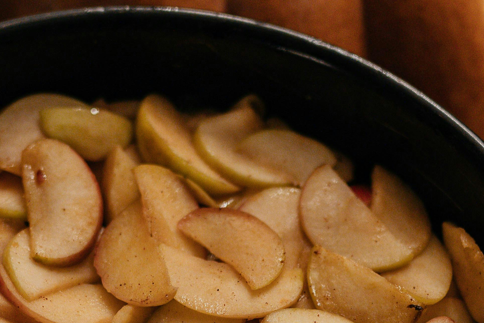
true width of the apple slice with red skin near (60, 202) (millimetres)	28
